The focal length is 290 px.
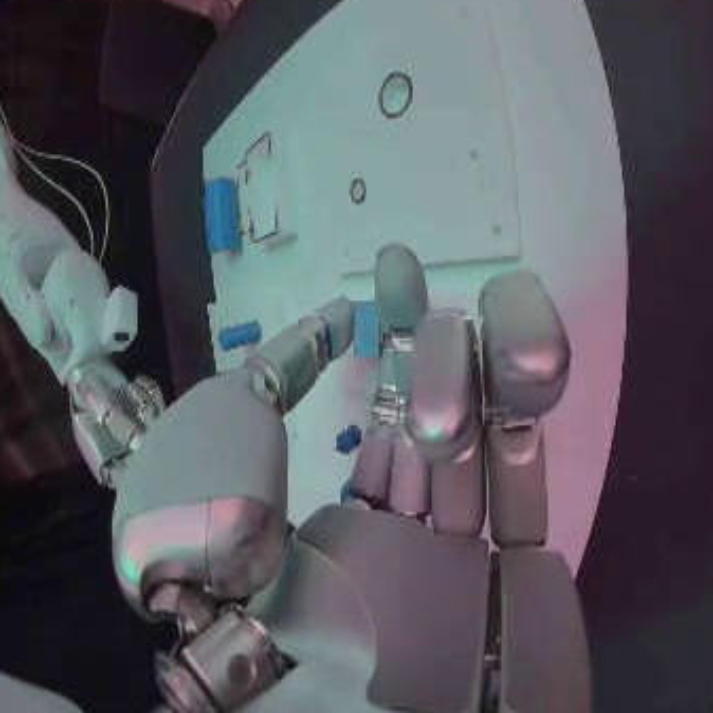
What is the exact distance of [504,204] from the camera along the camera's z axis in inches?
4.59

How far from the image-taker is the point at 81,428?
0.20 meters

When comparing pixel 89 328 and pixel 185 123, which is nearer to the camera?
pixel 89 328

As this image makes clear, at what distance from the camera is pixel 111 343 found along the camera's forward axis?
0.24m

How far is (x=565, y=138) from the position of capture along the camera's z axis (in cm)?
9.6

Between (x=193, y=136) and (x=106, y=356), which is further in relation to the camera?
(x=193, y=136)

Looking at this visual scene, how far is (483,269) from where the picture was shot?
0.13m

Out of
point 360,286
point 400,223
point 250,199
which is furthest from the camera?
point 250,199

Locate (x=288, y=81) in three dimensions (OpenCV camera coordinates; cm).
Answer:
(-5.2, -17.9, 18.7)

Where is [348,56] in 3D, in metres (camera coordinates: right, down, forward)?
(-0.002, -0.158, 0.148)

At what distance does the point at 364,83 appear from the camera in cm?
14.4

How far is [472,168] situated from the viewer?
0.12 meters

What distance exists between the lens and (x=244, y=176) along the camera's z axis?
22.0 centimetres

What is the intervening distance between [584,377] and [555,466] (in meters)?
0.04

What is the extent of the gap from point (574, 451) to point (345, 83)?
21.7cm

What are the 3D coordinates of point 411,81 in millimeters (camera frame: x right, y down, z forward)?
(33, -120, 128)

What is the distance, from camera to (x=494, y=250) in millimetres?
123

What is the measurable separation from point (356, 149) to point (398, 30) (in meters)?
0.07

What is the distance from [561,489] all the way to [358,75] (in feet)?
0.74

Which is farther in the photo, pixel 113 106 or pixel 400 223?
pixel 113 106

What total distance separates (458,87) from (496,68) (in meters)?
0.02

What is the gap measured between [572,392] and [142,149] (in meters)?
1.20

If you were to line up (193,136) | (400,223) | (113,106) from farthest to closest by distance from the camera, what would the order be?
1. (113,106)
2. (193,136)
3. (400,223)
